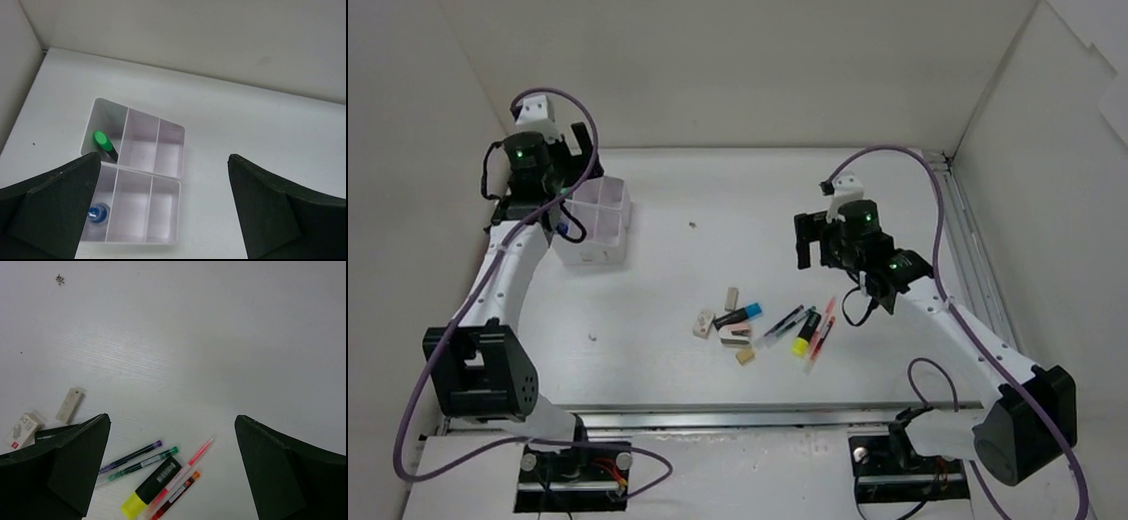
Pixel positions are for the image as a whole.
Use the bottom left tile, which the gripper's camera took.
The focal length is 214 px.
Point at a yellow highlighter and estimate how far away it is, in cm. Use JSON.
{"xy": [151, 487], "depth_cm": 30.3}
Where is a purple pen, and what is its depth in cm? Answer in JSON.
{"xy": [132, 456], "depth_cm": 31.8}
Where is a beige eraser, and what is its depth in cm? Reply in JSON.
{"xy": [70, 405], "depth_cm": 33.0}
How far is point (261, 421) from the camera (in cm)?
32.2
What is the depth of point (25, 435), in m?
0.321
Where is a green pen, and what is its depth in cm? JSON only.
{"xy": [143, 463], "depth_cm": 31.4}
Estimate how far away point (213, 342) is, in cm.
34.4
